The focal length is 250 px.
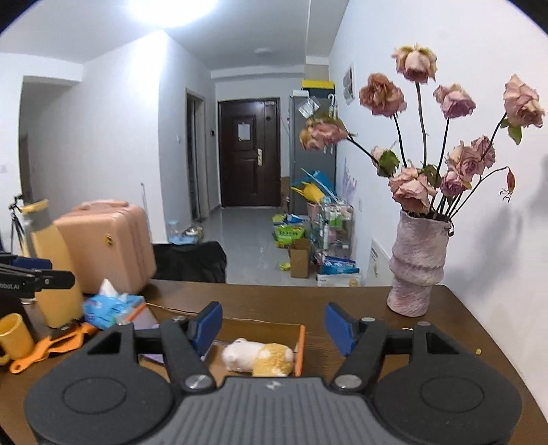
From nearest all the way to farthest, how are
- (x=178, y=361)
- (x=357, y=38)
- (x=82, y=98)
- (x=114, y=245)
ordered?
(x=178, y=361) < (x=114, y=245) < (x=357, y=38) < (x=82, y=98)

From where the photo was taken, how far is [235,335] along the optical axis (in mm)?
461

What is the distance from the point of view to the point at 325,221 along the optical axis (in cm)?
211.1

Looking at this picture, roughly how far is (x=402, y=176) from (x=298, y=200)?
2841 mm

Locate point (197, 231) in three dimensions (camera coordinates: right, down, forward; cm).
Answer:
(-96.2, -19.0, 305.7)

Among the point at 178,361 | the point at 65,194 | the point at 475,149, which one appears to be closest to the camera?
the point at 178,361

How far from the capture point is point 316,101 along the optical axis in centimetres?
263.2

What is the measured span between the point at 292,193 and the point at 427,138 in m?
2.425

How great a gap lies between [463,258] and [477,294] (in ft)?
0.402

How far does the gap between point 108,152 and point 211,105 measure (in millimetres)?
2297

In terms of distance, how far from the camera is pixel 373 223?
1.536m

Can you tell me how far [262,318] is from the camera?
0.564 m

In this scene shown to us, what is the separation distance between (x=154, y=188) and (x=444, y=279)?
2859 mm

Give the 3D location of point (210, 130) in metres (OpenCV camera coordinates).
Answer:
(-1.162, -2.101, 4.166)

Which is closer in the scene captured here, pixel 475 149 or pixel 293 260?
pixel 475 149

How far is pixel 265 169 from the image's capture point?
4.662 meters

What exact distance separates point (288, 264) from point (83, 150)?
304.1 cm

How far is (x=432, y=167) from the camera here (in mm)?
404

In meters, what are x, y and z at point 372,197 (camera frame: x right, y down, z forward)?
(0.628, -0.324, 1.549)

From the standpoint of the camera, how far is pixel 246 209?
15.963 feet

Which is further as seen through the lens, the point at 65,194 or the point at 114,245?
the point at 65,194

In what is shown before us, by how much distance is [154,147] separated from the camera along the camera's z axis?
2.476 meters

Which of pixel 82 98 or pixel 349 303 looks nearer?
pixel 349 303
